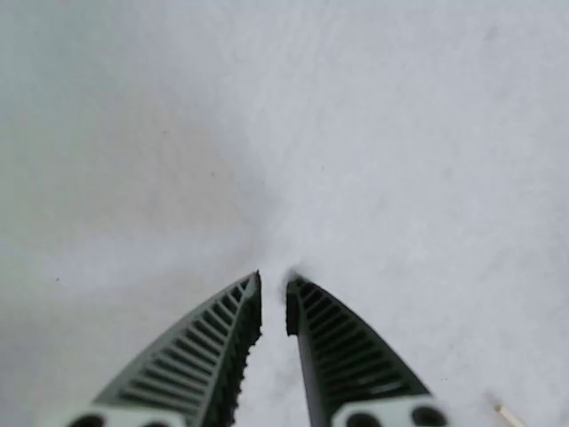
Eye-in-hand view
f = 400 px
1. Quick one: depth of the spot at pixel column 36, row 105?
5.4 inches
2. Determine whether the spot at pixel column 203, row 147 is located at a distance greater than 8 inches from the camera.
no
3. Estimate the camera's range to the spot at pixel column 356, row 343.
3.8 inches
